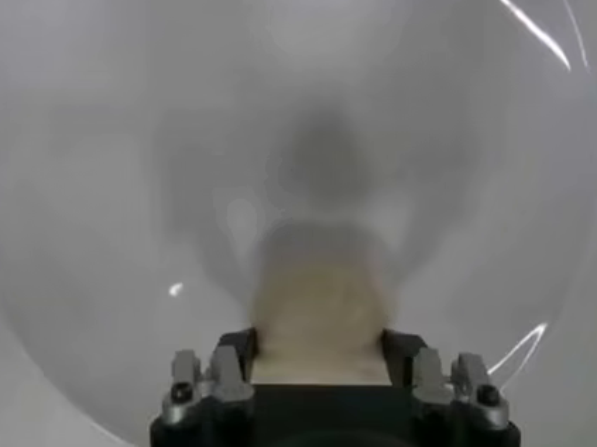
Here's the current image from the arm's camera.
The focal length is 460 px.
### The point at (76,112) to the point at (537,184), how far? I need it in meters.
~0.242 m

### does the camera sit more than 0.5 m from the point at (537,184)
(Y/N)
N

### Could you check if the point at (208,332) is closer to the camera than 0.3 m? (Y/N)
Y

### Compute the depth of the point at (398,71) in camera coordinates. I need it in meters.
~0.243 m

### How distant is the point at (163,98) from the point at (151,306)? I need it in meters.
~0.107 m

### Please tell me the depth of the point at (163,98) as seen from the camera. I need it in meters.
~0.229 m

### Could you estimate how far the point at (76,112) is from the camera? I need it in meters.
~0.222 m

### Please compute the straight-line distance between the point at (134,244) and the point at (398,71). I need it in meters.
~0.163 m

